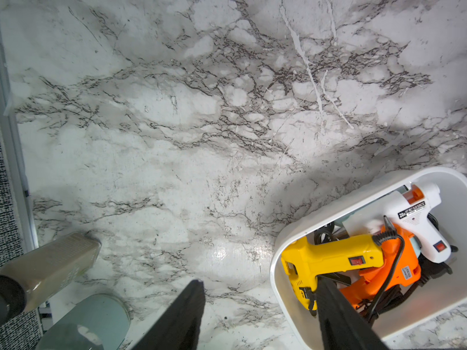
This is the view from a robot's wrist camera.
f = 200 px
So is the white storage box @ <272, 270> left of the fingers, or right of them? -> right
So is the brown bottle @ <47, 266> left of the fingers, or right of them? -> left
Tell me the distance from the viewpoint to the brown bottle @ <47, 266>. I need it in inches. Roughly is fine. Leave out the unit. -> 8
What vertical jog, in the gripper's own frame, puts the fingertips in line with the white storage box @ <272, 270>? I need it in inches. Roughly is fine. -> down: 4
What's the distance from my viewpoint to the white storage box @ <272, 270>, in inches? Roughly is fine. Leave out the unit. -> 9
